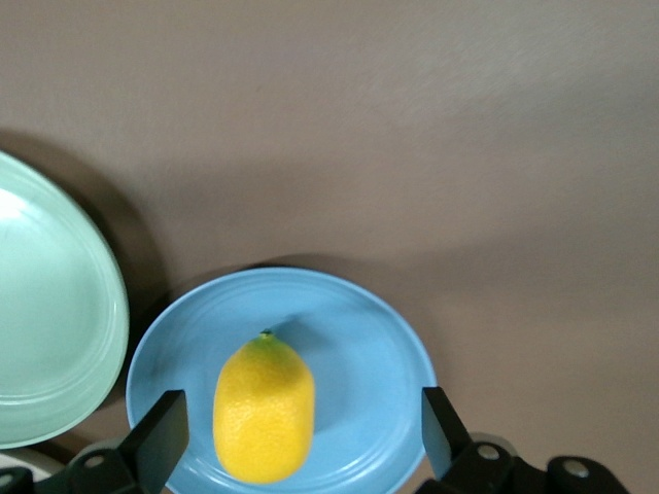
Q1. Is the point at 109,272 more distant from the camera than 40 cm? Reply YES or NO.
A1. NO

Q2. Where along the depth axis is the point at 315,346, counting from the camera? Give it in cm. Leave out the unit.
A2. 26.0

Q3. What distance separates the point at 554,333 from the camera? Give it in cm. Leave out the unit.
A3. 27.1

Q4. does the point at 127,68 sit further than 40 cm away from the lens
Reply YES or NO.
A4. NO

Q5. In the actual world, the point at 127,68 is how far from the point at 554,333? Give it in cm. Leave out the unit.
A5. 31.6

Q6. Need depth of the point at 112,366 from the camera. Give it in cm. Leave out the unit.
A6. 24.1

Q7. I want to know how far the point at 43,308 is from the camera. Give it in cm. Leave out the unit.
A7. 24.7

